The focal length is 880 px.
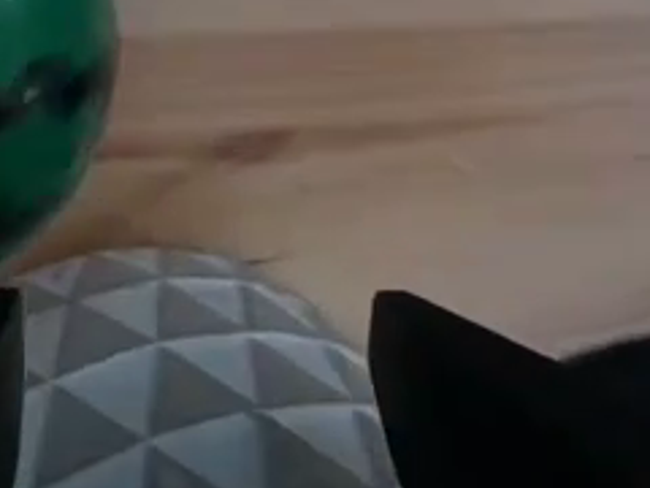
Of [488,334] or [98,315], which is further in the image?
[98,315]

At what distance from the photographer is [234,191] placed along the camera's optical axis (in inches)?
6.95

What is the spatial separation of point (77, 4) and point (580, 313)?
0.199 meters

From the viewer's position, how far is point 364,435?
13.5 centimetres

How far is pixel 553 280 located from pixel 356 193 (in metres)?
0.078

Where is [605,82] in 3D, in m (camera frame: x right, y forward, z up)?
(0.063, 0.222, 0.038)

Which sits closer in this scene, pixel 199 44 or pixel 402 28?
pixel 199 44

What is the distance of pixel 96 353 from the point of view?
0.445 feet

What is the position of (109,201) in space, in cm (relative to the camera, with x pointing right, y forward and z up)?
(-4.0, 16.1, 0.8)

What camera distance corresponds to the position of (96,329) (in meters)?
0.140

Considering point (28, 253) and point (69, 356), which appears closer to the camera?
point (69, 356)

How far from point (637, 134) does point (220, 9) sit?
126mm

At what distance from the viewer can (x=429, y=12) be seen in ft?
0.596

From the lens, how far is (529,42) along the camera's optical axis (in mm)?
201

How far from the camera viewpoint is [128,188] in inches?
6.37

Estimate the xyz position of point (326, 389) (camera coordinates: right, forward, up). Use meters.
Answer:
(-0.001, 0.142, -0.022)

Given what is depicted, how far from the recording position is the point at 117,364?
0.133m

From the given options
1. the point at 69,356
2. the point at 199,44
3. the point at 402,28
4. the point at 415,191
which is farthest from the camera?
the point at 415,191

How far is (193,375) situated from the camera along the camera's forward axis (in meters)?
0.134

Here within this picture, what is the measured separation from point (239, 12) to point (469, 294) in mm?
106

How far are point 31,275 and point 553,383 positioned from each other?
4.06 inches

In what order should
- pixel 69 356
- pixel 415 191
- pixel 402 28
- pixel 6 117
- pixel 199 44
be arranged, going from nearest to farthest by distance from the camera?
1. pixel 6 117
2. pixel 69 356
3. pixel 199 44
4. pixel 402 28
5. pixel 415 191
